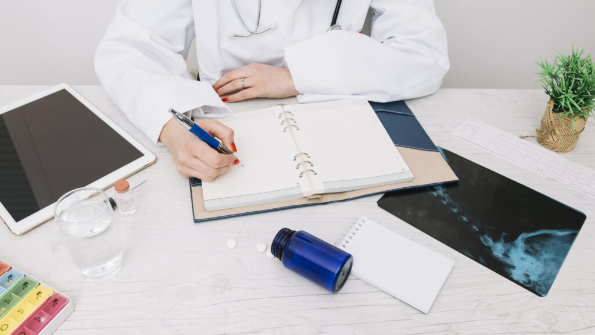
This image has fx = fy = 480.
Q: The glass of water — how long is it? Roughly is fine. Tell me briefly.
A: The physical length of the glass of water comes to roughly 10 centimeters.
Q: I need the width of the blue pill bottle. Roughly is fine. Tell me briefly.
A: The real-world width of the blue pill bottle is close to 4 centimeters.
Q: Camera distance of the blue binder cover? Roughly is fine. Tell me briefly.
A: The range from the camera to the blue binder cover is 70 centimeters.
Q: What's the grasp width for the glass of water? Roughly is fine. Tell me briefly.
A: The real width of the glass of water is roughly 6 centimeters.
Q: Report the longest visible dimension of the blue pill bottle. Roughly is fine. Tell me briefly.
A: Along its longest axis, the blue pill bottle measures 9 centimeters.
